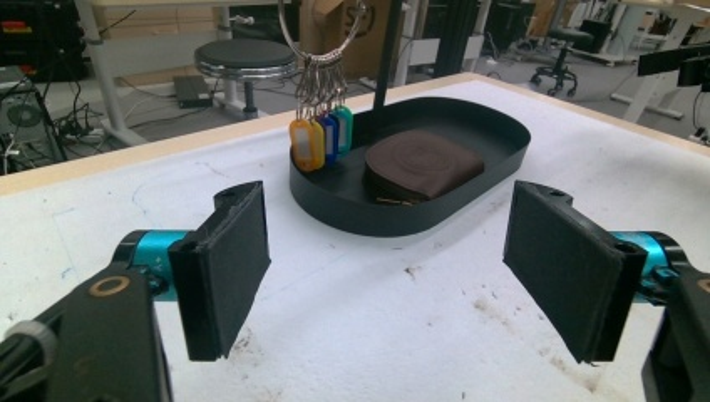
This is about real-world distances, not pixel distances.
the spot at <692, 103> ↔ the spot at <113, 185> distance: 381.1 centimeters
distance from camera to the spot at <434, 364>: 19.9 centimeters
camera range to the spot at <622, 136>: 51.3 centimeters
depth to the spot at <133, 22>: 168.1 centimeters
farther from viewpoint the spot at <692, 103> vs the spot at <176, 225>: the spot at <692, 103>
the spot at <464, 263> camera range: 26.6 centimeters
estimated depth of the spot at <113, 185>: 30.5 centimeters
